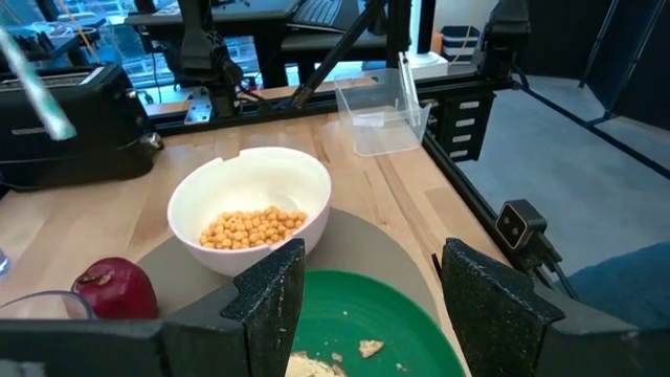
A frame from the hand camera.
Lining my fingers up with the bowl located at (273, 176) takes a sideways move of ninety-nine millimetres to the left.
The axial distance from the jaws to the bowl located at (273, 176) is three hundred forty-three millimetres.
